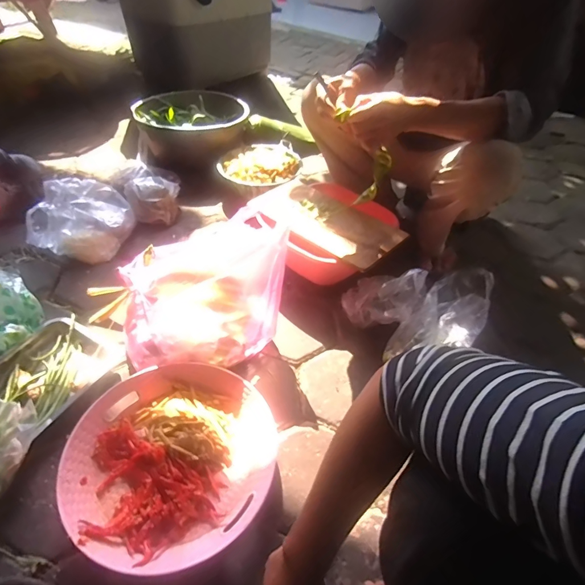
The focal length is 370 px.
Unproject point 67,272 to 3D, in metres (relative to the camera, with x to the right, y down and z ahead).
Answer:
(-0.595, -0.052, 0.984)

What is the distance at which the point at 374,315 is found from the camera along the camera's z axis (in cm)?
84.6

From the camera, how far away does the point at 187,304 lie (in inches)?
29.25

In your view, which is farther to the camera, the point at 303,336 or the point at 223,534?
the point at 303,336

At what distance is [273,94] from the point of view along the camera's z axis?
72.98 inches

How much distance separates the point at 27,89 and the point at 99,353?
1.449 m

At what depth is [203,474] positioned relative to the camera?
63.9 cm

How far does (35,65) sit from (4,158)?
857 millimetres

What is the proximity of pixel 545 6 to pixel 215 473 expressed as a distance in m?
1.046

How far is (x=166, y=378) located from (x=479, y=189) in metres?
0.746

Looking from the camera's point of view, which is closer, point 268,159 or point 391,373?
point 391,373

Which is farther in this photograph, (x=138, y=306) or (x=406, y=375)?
(x=138, y=306)

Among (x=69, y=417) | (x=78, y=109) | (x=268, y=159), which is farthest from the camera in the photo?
(x=78, y=109)

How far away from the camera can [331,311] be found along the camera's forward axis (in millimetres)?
930

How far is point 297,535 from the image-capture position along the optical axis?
361 mm

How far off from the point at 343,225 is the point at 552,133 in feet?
5.011

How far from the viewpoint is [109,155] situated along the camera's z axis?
1.430 metres

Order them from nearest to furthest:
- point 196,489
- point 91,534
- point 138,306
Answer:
point 91,534, point 196,489, point 138,306

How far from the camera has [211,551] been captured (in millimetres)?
533

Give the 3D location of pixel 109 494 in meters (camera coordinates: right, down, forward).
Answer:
(-0.306, 0.337, 0.614)

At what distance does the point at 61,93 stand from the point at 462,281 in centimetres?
185.9

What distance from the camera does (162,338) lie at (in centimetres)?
73.4

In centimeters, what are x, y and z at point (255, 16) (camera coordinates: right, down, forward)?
(-17.3, -129.3, 176.4)
